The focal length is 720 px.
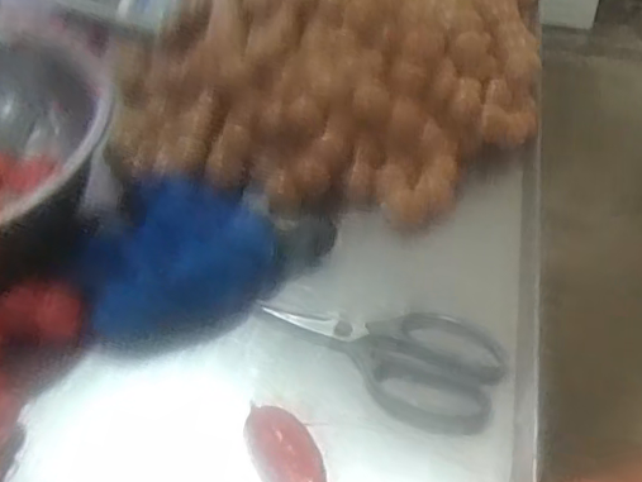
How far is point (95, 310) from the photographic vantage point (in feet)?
1.854

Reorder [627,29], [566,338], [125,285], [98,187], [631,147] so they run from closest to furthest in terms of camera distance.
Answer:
[125,285] → [98,187] → [566,338] → [631,147] → [627,29]

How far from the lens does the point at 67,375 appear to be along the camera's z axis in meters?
0.535

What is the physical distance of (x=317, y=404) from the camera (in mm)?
512

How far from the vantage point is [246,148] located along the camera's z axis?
68.0 cm

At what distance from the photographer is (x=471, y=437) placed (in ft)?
1.622

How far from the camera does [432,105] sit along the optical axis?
68.5 cm

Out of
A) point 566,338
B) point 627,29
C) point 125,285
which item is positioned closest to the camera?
point 125,285

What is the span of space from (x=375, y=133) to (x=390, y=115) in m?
0.022

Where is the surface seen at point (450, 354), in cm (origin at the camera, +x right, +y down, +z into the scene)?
(9.9, 8.7, 54.5)

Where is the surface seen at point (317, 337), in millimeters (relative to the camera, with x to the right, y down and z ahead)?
(-3, 74, 555)

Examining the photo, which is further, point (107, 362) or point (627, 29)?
point (627, 29)

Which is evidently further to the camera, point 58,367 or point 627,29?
point 627,29

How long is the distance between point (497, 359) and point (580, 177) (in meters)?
1.572

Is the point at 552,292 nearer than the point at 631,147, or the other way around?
the point at 552,292

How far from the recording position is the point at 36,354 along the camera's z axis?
0.531m

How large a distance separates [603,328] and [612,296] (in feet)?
0.333

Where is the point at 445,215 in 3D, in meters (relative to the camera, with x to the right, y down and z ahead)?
(0.117, -0.024, 0.674)

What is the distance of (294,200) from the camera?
67.4 cm

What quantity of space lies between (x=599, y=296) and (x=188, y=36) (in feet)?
4.508

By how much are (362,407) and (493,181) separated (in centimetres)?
30.0

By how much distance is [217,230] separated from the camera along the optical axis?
621 millimetres

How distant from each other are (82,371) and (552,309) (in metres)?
1.473
